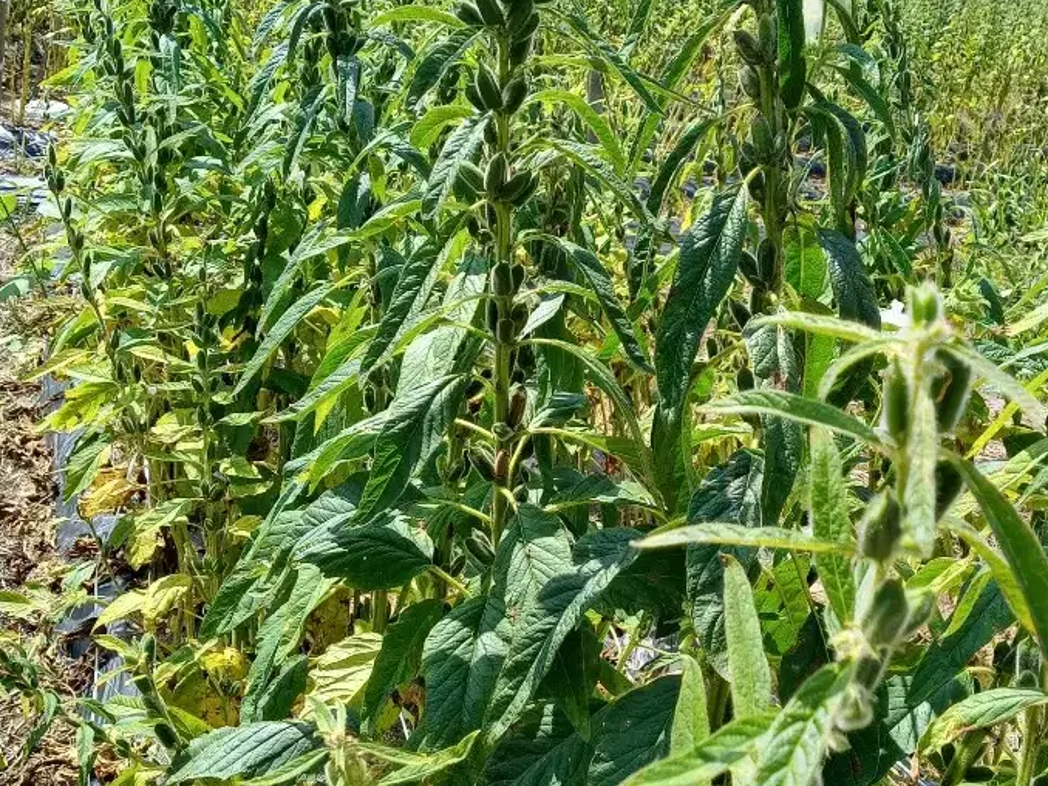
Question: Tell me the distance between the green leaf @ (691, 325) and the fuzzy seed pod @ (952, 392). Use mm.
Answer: About 290 millimetres, straight-line.

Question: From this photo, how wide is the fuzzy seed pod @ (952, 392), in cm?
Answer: Best guess: 0.9 centimetres.

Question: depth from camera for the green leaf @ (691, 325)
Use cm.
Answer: The depth is 84.8 centimetres.

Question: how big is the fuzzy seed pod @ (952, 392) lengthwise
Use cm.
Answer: Best guess, 2.4 centimetres.

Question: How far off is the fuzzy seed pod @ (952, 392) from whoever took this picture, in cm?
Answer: The camera is 57.1 centimetres from the fuzzy seed pod @ (952, 392).

